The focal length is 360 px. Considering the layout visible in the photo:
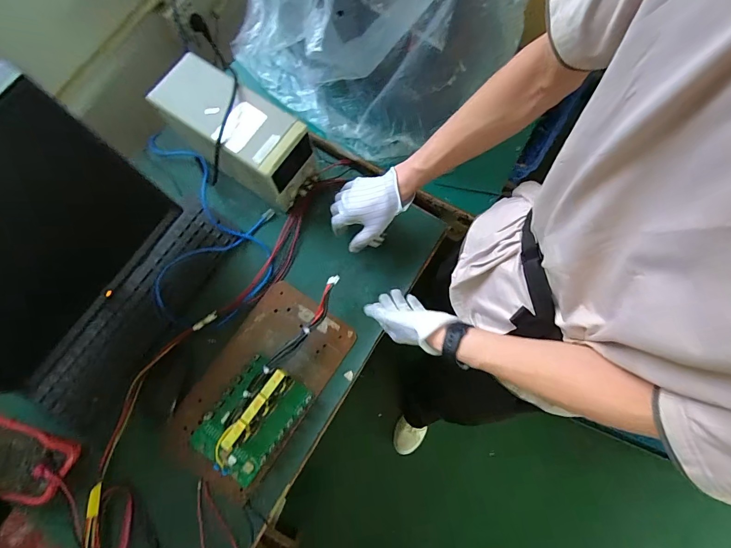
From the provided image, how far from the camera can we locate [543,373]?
39.9 centimetres

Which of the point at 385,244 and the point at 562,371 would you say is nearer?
the point at 562,371

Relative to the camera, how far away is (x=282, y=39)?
0.575m

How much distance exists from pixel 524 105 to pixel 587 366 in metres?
0.303

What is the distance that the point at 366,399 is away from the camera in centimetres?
142.4

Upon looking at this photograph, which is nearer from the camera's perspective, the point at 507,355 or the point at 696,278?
the point at 696,278

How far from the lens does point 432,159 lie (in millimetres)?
517

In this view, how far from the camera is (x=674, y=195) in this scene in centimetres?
25.2

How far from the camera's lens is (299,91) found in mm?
727

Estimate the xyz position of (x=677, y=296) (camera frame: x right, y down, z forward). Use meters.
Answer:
(0.230, 0.017, 0.267)

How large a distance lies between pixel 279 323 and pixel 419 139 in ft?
1.350

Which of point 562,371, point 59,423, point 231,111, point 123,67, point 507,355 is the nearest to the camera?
point 562,371

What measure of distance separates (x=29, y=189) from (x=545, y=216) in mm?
669

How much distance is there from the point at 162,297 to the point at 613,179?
2.265ft

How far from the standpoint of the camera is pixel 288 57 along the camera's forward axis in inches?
28.93

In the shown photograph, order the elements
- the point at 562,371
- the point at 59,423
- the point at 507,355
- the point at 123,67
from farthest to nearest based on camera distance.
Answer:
the point at 123,67 → the point at 59,423 → the point at 507,355 → the point at 562,371

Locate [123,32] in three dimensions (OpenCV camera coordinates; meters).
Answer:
(-0.518, -0.516, 0.774)

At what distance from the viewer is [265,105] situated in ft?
1.943

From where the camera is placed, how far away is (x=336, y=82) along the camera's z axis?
0.673 m

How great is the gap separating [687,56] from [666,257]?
134 millimetres

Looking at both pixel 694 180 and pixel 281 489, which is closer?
pixel 694 180

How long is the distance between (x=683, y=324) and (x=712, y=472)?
0.118m

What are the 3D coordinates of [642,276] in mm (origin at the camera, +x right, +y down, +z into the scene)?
(227, 2, 297)
